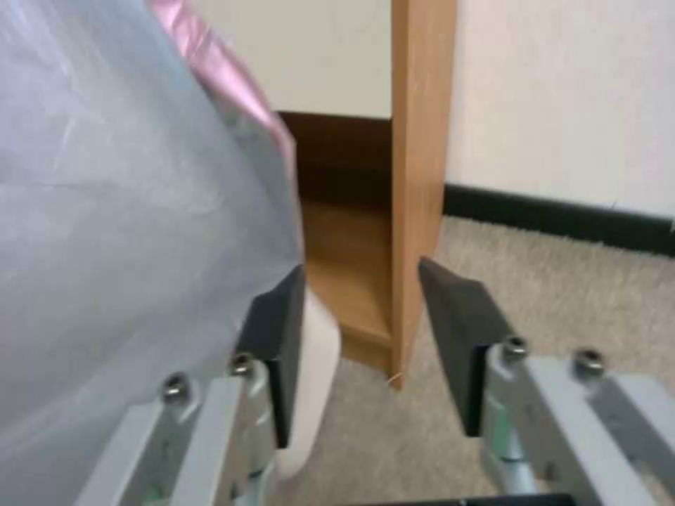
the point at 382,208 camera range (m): 0.613
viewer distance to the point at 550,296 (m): 0.561
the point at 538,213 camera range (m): 0.666
